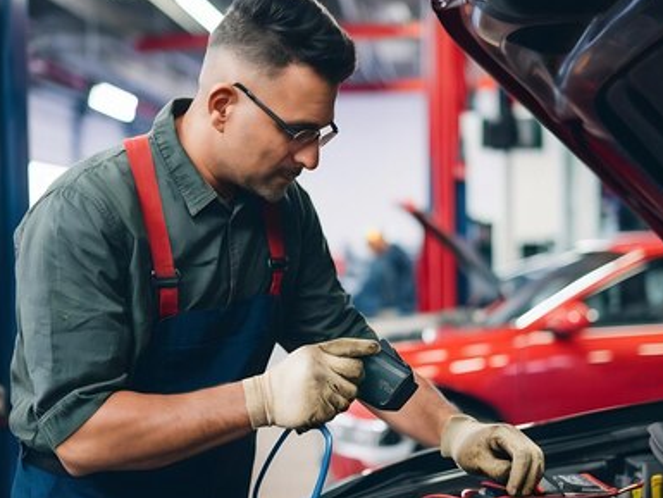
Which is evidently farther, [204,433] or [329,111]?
[329,111]

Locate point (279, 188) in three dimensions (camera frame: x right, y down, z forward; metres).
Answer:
(-0.09, -0.11, 1.63)

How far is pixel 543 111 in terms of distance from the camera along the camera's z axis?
1771 mm

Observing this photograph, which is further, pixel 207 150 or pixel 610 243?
pixel 610 243

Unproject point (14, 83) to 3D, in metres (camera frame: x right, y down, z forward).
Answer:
(-0.84, -0.44, 2.39)

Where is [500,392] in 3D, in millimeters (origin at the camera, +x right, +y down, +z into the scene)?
(756, 641, 3961)

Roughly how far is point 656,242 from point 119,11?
1060 centimetres

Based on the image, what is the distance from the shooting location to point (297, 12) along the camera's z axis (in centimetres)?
157

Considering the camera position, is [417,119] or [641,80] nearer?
[641,80]

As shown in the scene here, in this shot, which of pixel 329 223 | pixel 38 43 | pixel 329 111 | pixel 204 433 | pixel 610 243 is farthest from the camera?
pixel 329 223

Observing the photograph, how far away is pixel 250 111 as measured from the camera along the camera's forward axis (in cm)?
156

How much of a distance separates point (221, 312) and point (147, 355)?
0.49ft

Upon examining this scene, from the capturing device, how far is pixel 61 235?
1.41 meters

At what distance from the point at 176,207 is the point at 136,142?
0.46 ft

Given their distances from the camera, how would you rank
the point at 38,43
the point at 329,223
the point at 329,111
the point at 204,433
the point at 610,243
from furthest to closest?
the point at 329,223 → the point at 38,43 → the point at 610,243 → the point at 329,111 → the point at 204,433

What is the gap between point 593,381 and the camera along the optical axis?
12.9 ft

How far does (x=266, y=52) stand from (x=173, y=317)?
0.49 meters

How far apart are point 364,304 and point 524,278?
6.60m

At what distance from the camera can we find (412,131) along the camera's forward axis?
691 inches

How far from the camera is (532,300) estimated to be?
14.2ft

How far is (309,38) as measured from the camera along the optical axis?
155 cm

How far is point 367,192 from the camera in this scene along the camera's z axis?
1757cm

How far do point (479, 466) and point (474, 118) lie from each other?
25.4ft
